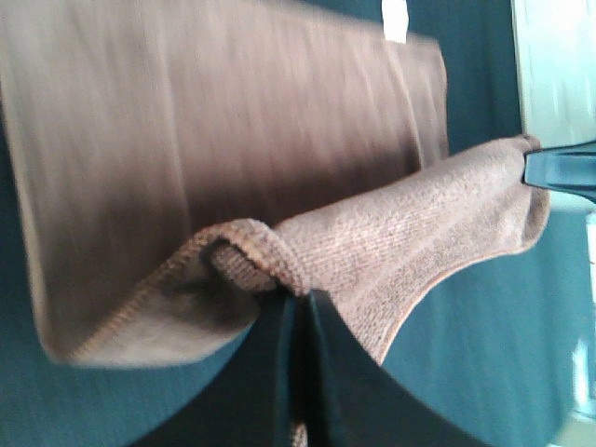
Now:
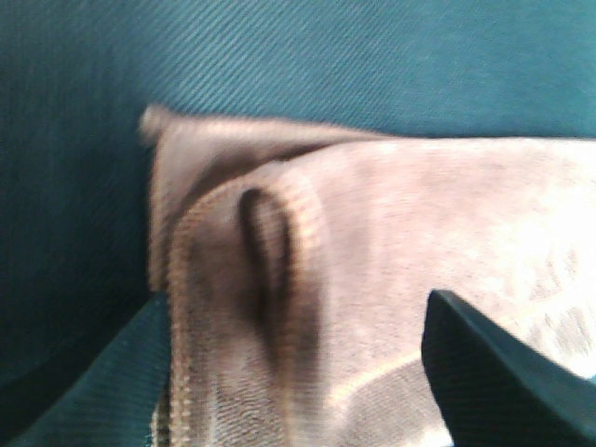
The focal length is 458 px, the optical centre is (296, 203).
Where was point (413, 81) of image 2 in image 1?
out of view
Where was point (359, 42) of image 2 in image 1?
out of view
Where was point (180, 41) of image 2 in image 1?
out of view
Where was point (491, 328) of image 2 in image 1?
on the gripper
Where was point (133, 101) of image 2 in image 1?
out of view
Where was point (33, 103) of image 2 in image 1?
out of view
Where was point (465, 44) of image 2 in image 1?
out of view
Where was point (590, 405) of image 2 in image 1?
on the gripper
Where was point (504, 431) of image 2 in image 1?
on the gripper
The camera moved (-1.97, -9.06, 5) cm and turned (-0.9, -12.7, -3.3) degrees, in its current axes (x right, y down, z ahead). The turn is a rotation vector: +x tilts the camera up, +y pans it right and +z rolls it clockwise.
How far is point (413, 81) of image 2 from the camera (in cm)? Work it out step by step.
Same point in image 1: out of view, so can't triangulate
Depth by eye ≈ 18.6 cm
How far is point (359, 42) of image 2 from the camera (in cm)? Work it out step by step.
Same point in image 1: out of view, so can't triangulate
Depth by eye ≈ 17.1 cm
